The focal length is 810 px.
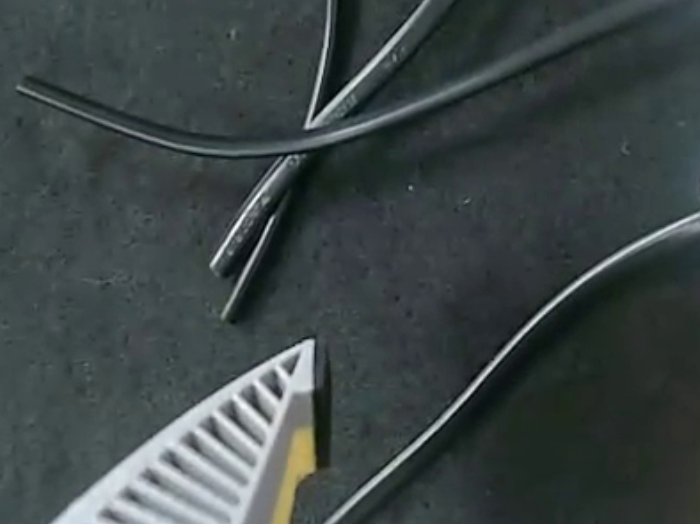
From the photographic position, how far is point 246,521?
0.307 feet

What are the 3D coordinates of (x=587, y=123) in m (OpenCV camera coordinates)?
(0.045, -0.026, 0.151)

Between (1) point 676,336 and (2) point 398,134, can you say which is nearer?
(1) point 676,336

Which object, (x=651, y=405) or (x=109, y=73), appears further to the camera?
(x=109, y=73)

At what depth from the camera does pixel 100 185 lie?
7.28 inches

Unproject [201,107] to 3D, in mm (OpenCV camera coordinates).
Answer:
(-33, -34, 179)

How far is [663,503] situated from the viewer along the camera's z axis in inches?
5.44

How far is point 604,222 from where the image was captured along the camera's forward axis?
147 mm

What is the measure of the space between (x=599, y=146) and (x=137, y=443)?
0.365ft

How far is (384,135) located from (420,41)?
20mm

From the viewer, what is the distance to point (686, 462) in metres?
0.138

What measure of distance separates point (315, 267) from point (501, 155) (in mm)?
43

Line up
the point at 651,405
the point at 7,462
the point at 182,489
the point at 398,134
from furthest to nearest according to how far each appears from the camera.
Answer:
the point at 7,462 > the point at 398,134 > the point at 651,405 > the point at 182,489

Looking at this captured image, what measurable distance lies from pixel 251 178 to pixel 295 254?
0.066ft

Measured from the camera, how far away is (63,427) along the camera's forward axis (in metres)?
0.179

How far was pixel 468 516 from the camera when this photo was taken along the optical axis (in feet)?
0.486

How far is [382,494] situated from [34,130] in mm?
117

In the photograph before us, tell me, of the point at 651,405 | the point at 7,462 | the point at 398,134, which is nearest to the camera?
the point at 651,405

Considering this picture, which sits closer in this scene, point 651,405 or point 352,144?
point 651,405

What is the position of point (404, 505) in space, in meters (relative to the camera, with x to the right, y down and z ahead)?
(0.010, 0.045, 0.152)

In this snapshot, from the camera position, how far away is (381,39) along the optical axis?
0.167m

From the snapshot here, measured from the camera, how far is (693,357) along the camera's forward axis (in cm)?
13.9

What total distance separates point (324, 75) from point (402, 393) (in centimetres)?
6.7
